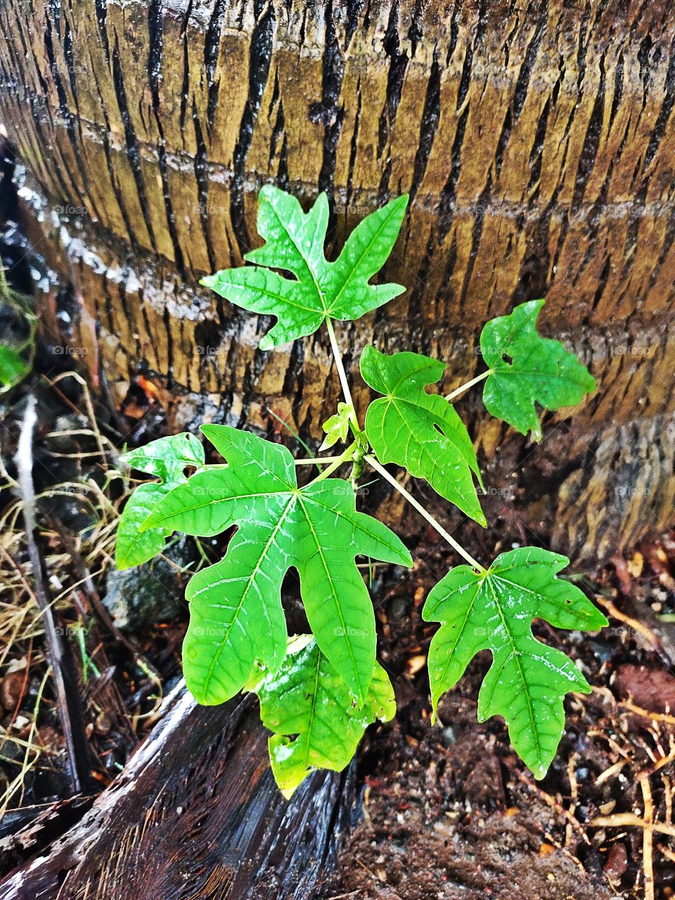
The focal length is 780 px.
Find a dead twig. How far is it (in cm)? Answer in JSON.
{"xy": [48, 614], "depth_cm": 44.8}
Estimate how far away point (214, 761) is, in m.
0.400
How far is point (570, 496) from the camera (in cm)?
49.8
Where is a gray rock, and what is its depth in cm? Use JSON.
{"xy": [150, 588], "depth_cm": 47.4}
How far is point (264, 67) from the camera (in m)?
0.361
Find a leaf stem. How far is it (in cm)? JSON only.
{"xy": [425, 513], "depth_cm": 36.1}
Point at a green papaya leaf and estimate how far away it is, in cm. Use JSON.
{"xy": [267, 560], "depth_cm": 34.2}
